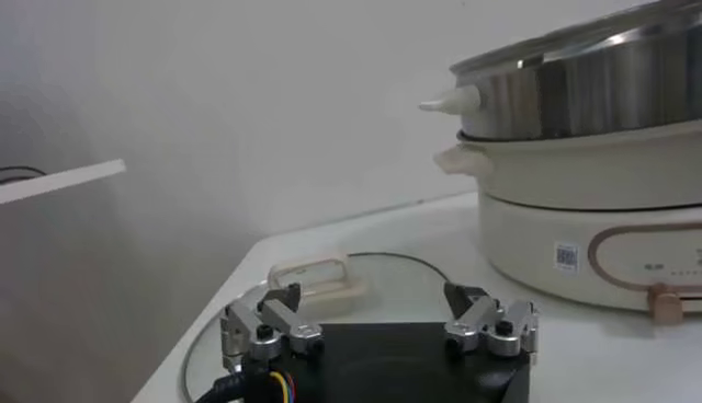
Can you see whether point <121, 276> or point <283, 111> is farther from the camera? point <121, 276>
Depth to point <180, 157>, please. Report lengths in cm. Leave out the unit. 67.9
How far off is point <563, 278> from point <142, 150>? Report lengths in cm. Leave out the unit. 70.4
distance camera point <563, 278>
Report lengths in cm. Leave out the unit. 29.1
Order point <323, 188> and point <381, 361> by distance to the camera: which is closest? point <381, 361>
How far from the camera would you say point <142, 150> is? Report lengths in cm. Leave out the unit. 67.7
